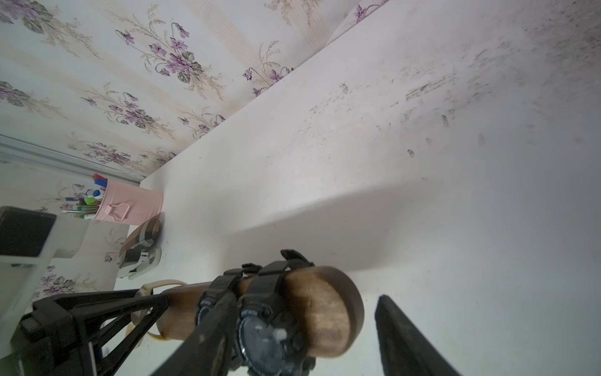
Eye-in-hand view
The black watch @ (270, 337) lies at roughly 12.9cm from the camera.
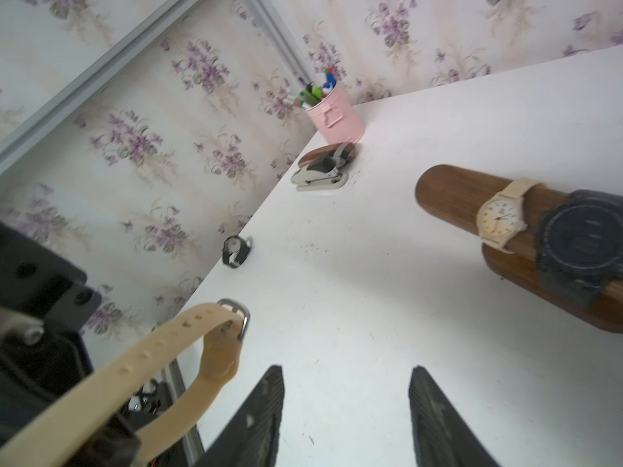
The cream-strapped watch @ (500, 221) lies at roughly 20.2cm from the camera.
